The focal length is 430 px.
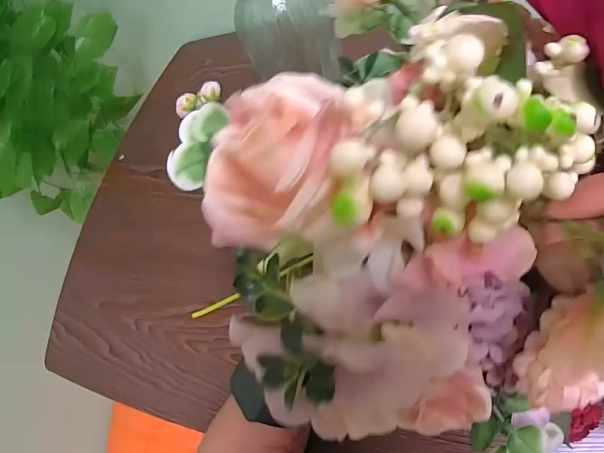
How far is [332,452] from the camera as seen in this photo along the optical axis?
12.48 inches

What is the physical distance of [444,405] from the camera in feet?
0.46

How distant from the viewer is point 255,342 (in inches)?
5.53

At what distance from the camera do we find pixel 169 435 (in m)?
0.73

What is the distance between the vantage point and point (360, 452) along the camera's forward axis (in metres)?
0.31

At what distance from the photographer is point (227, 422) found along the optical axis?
1.025 ft

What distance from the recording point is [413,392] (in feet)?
0.41

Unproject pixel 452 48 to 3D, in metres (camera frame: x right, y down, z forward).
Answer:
(0.035, -0.047, 0.097)

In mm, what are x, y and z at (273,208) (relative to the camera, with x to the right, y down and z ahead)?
(-8, -5, 120)

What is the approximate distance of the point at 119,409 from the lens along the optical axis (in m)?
0.80

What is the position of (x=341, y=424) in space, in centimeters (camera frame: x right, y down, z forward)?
(1.1, 7.1, 14.2)

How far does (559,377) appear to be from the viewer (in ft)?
0.37
